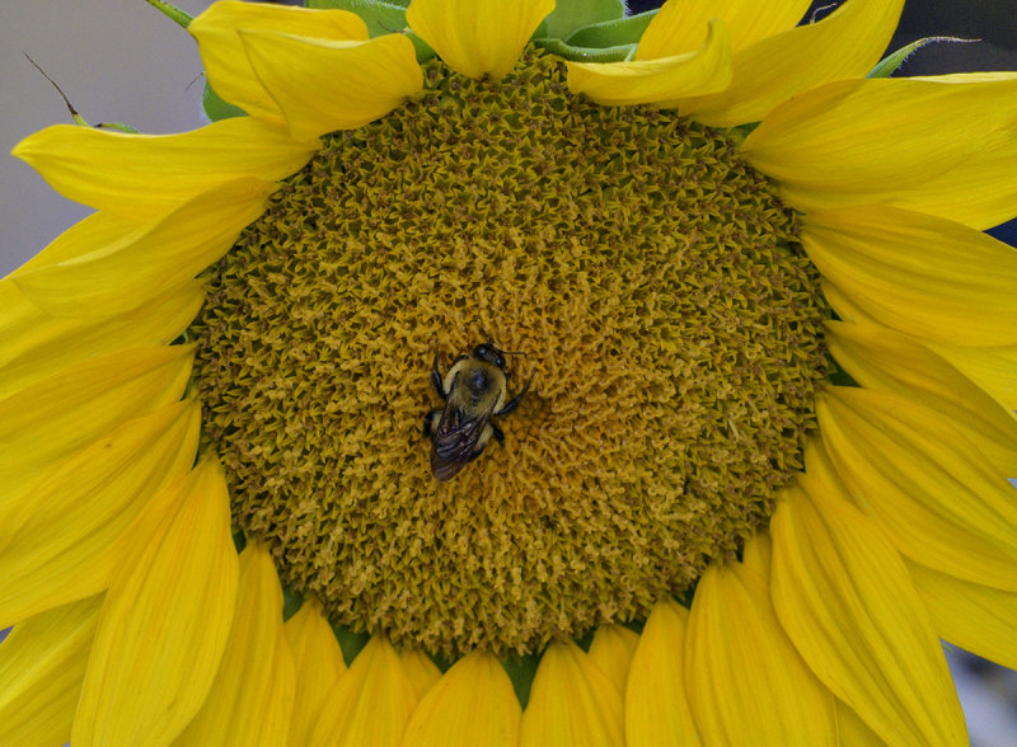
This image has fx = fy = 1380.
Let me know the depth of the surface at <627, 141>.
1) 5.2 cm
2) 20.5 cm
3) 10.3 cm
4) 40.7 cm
2)
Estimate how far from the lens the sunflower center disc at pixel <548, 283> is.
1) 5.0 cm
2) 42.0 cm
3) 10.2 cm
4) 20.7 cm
4)
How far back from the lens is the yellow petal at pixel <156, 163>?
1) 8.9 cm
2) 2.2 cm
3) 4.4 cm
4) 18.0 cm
4)
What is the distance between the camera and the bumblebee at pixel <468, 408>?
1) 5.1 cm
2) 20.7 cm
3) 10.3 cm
2)
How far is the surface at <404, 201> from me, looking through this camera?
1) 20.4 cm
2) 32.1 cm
1)
